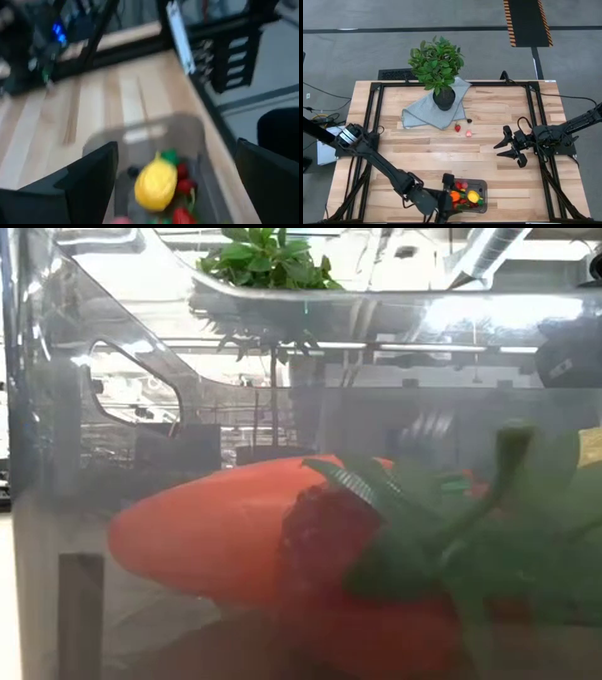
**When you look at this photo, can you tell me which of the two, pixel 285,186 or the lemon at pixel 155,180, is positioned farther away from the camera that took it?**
lemon at pixel 155,180

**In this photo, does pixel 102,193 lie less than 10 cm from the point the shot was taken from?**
yes

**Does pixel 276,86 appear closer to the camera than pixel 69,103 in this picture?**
no

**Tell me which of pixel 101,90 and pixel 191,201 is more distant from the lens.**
pixel 101,90

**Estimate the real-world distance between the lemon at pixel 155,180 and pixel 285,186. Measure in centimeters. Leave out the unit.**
16.8

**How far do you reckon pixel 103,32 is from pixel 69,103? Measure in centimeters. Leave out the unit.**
17.6

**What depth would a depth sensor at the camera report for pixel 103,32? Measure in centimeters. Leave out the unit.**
45.4

